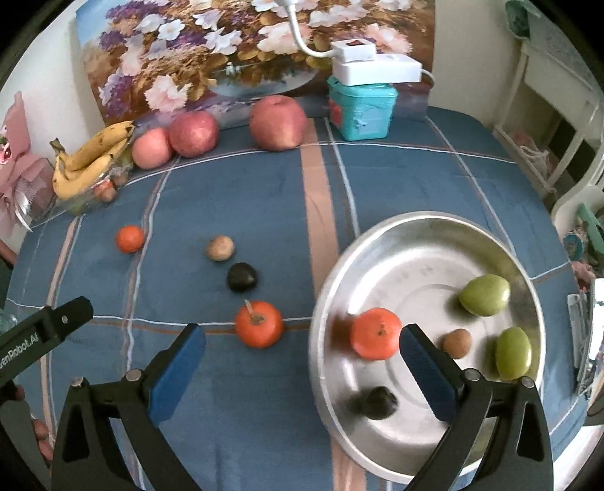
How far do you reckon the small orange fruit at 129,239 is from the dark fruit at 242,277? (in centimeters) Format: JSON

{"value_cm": 14.7}

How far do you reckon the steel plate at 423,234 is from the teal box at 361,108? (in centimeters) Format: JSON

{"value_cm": 17.3}

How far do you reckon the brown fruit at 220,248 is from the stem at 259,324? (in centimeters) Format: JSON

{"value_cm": 8.1}

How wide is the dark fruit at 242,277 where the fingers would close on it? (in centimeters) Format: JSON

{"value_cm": 2.7}

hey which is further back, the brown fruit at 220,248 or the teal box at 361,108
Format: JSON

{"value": "teal box"}

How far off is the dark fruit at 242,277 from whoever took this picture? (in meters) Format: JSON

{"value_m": 0.185}

